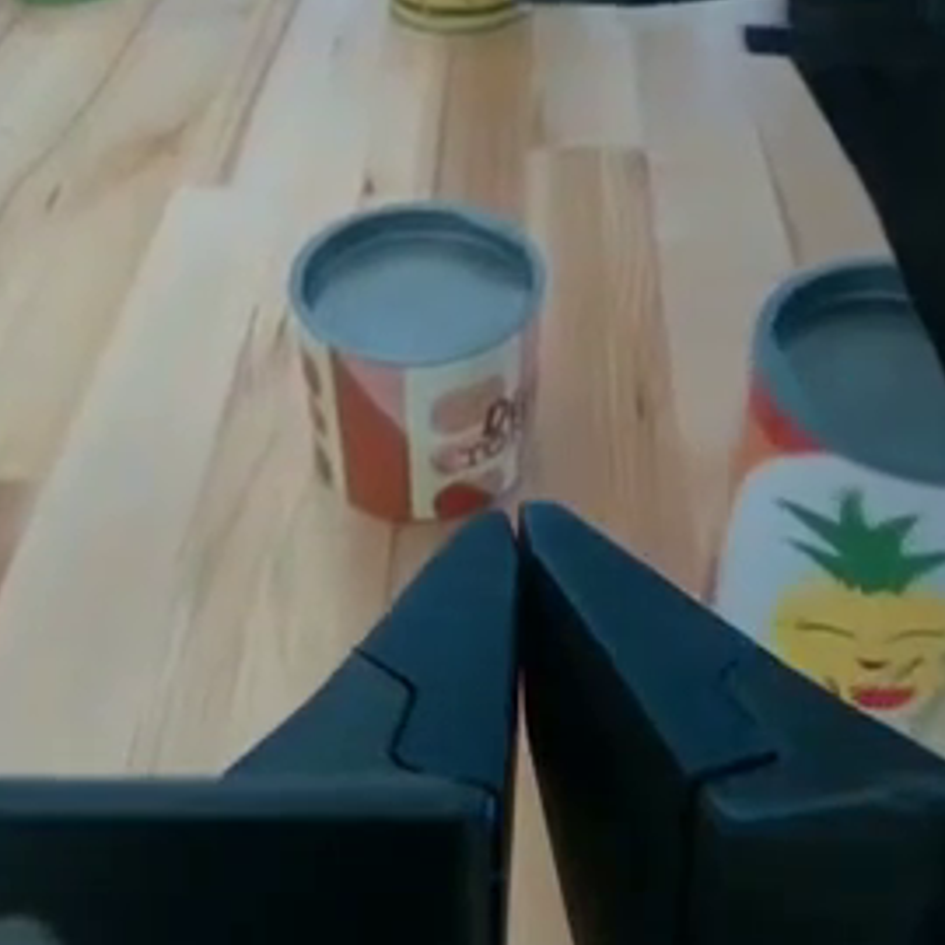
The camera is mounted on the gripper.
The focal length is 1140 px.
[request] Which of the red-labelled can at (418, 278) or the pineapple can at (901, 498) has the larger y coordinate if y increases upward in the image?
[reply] The red-labelled can
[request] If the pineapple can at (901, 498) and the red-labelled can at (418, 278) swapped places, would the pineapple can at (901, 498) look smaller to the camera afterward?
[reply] Yes
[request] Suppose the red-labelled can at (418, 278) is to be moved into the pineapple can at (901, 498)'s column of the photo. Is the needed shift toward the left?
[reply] No
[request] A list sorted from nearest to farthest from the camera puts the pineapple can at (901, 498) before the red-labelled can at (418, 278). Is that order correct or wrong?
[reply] Correct
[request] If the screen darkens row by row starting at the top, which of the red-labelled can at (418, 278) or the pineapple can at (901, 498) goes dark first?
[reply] The red-labelled can
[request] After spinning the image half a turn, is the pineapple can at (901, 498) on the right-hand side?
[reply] No
